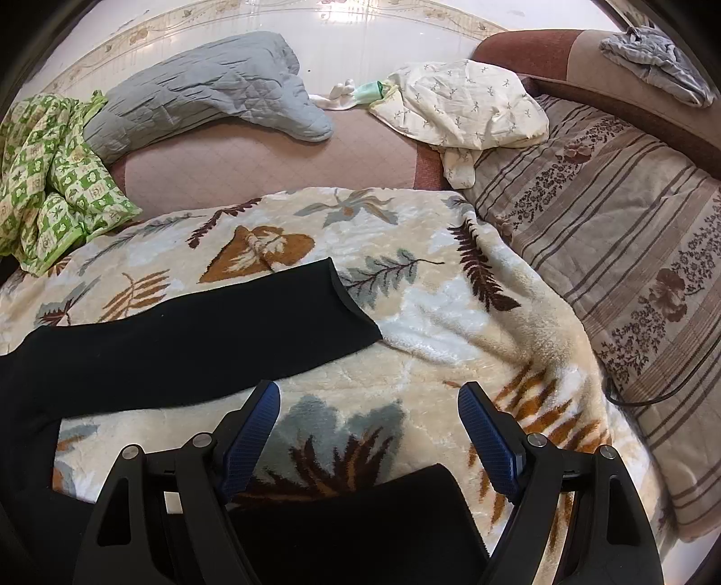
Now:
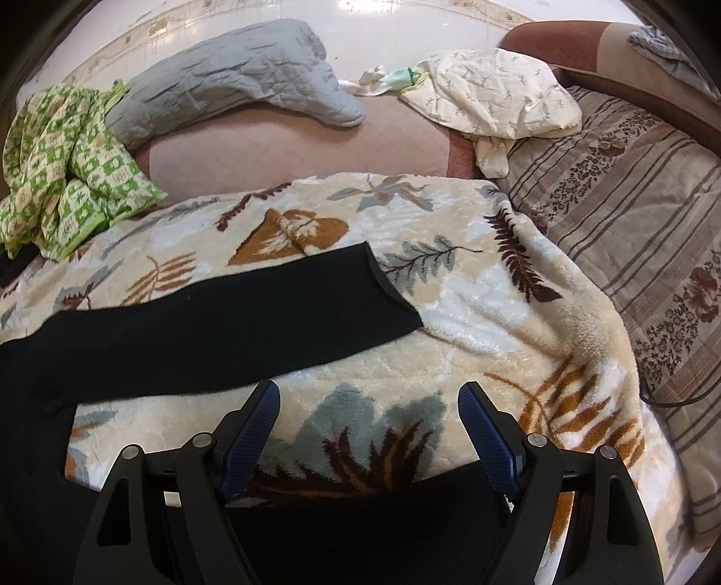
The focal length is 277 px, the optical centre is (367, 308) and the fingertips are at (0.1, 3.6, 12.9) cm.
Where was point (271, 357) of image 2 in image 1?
[240, 372]
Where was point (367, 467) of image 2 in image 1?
[332, 472]
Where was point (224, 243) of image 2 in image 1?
[195, 260]
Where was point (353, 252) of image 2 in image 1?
[316, 268]
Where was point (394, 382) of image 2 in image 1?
[355, 392]
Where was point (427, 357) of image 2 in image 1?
[386, 367]
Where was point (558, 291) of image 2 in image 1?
[516, 300]
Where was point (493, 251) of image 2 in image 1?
[455, 262]
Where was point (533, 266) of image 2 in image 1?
[494, 276]
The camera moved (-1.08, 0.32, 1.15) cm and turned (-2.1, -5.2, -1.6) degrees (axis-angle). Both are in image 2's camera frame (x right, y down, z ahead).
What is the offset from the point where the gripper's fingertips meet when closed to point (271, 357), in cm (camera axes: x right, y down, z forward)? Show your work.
In image 1: (240, 372)
Lens distortion: small
Without the rotation = (240, 372) rotated by (2.1, 5.2, 1.6) degrees = (269, 356)
Parallax in x = 269 − 271 = -2 px, too small to triangulate
Depth ≈ 18.6 cm
Right of the camera ≈ -6.8 cm
Down from the camera ≈ 3.5 cm
Offset = (right, down, depth) − fingertips = (-6.8, 3.5, 18.6) − (0.1, 3.6, 12.9) = (-6.9, -0.1, 5.7) cm
Between the fingers? no
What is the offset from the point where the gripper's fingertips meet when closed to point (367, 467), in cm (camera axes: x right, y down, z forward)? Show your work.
In image 1: (332, 472)
Lens distortion: too large to triangulate
Depth ≈ 13.6 cm
Right of the camera ≈ 0.0 cm
Down from the camera ≈ 8.8 cm
Offset = (right, down, depth) − fingertips = (0.0, 8.8, 13.6) − (0.1, 3.6, 12.9) = (-0.1, 5.2, 0.7) cm
Between the fingers? no
